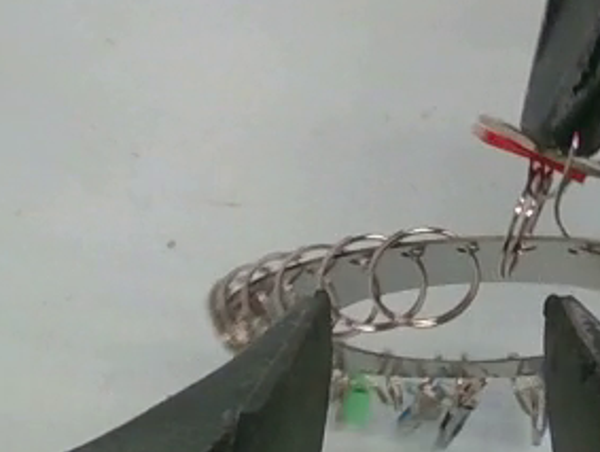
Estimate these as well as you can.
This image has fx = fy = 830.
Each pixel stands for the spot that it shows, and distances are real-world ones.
Measure how far point 56,357 and point 382,71 are from each other.
0.216 meters
how about point 516,71, is it farther than 1 meter from the camera
True or false?
false
Guess how far point 382,71 is from the lens.
0.438 meters
i need the depth for point 350,20
0.454 meters
Determine whether point 520,73 is positioned at a distance of less than 0.9 meters from the camera. True or false?
true
Please report the distance between the lens and point 162,145.
0.450 meters
quick q: point 56,357 under 0.54 meters from the cam? True or false?
true
